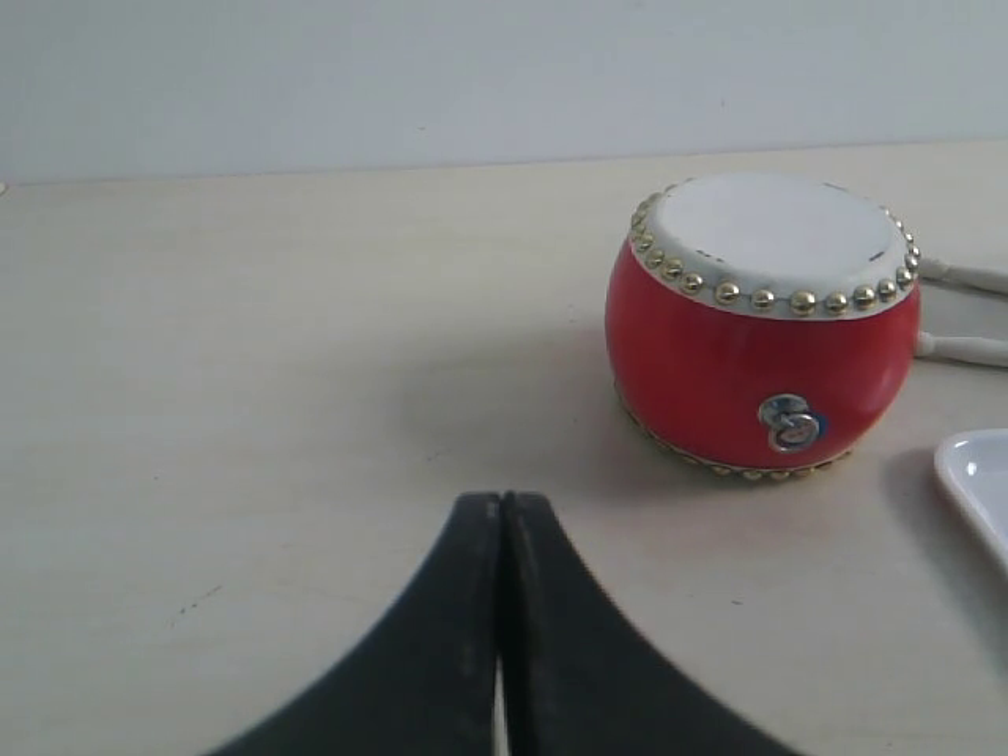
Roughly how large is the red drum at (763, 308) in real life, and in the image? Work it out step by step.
Actual size: about 13.8 cm
Edges: (763, 175), (763, 476)
Size in pixels = 476 - 175 = 301 px
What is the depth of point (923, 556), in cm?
31.9
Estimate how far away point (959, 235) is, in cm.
53.1
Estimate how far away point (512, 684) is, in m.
0.093
